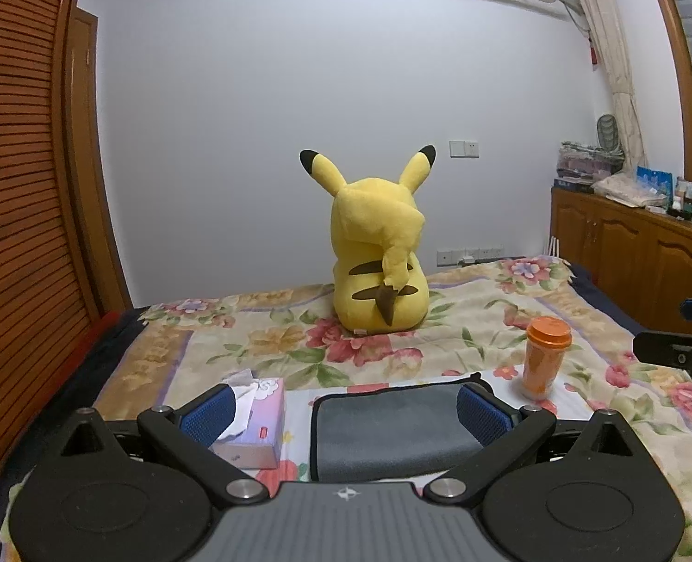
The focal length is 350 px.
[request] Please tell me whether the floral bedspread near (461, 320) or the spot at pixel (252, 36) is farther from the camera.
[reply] spot at pixel (252, 36)
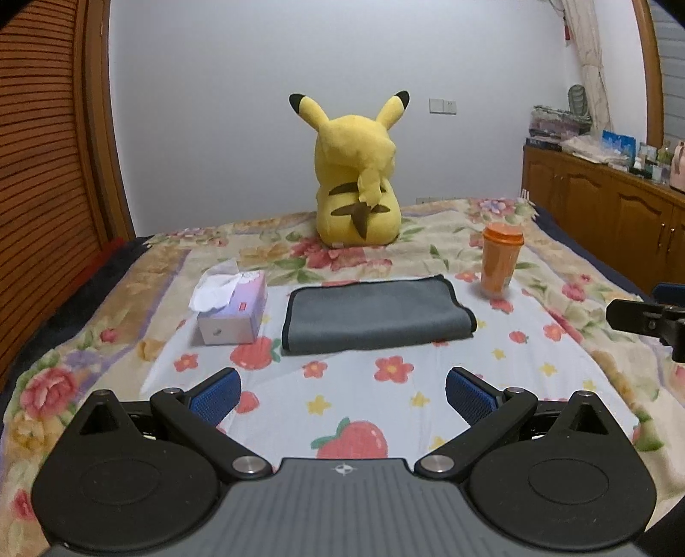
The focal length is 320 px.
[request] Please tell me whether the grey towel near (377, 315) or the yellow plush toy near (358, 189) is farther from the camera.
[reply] yellow plush toy
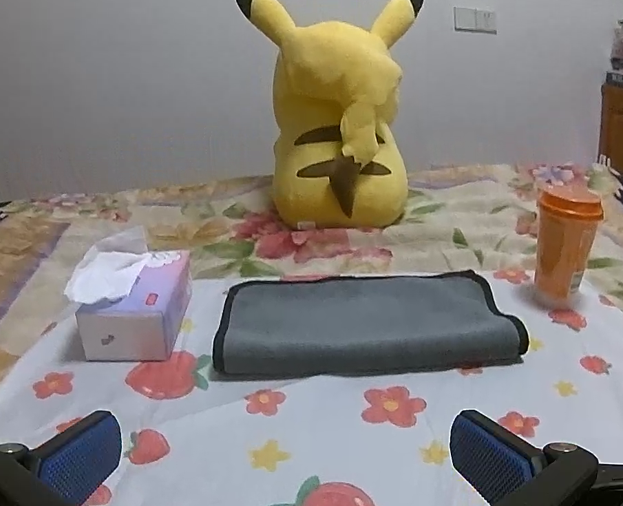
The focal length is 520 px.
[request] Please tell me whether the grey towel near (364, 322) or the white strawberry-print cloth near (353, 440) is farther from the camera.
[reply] grey towel
